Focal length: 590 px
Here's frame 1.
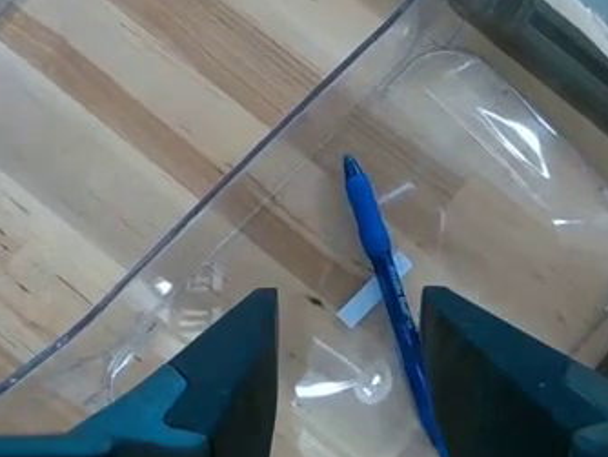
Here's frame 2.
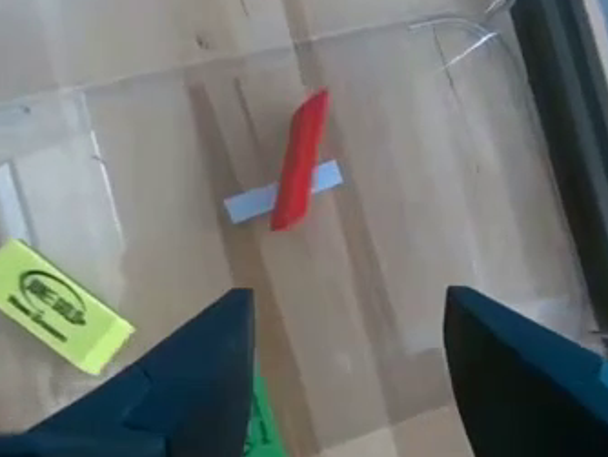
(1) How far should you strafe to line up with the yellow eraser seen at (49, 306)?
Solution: Left by 3.6 in.
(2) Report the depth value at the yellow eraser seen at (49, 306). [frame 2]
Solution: Approx. 7.5 in.
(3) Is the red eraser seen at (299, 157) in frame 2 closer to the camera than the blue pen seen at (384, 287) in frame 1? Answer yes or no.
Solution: Yes.
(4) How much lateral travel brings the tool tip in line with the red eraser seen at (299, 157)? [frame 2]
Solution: Left by 0.4 in.
